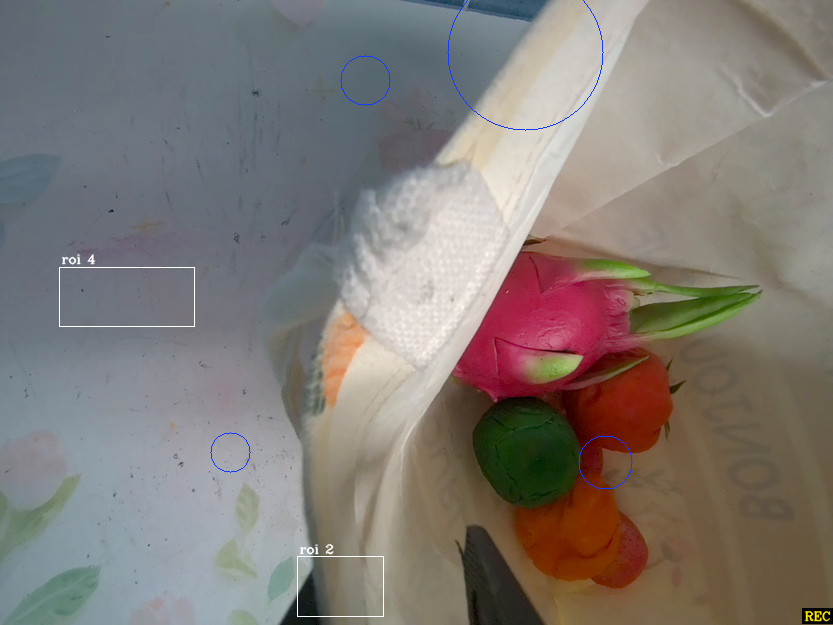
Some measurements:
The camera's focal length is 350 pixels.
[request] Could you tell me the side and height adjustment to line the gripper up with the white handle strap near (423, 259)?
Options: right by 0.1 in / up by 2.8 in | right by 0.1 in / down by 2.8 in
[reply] right by 0.1 in / up by 2.8 in
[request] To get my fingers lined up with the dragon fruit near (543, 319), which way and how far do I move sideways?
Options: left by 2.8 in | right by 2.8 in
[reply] right by 2.8 in
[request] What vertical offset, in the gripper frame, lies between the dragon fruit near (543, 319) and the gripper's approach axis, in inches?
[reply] up by 0.6 in
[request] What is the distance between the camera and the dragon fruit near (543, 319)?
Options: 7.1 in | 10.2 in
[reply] 7.1 in
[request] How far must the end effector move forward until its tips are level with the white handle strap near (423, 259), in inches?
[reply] 0.2 in
